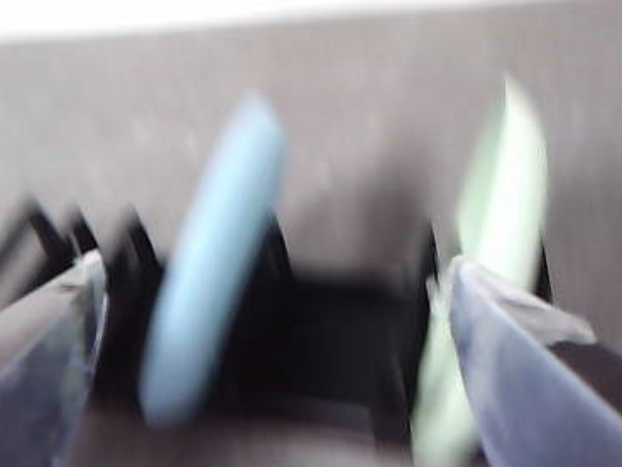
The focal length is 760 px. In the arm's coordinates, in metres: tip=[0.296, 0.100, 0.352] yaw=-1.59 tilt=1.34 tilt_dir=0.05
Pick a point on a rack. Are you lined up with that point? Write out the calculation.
Rack: at (300, 329)
Spot straight below the gripper: below the image
Gap right in the image ≈ -0.064 m
Gap up in the image ≈ 0.265 m
Image right, in the arm's axes = (cos(yaw), sin(yaw)) = (cos(-1.59), sin(-1.59)) = (-0.019, -1.000)
Image up, in the arm's axes = (-sin(yaw), cos(yaw)) = (1.000, -0.019)
Move = gap right * image right + gap up * image up = -0.064 * (-0.019, -1.000) + 0.265 * (1.000, -0.019) = (0.266, 0.059) m
Target = tip + move = (0.296, 0.100) + (0.266, 0.059) = (0.562, 0.159) m
Distance to move = sqrt(0.266^2 + 0.059^2) = 0.272 m
Lined up (within 0.02 m)? 0.272 >= 0.02, so no
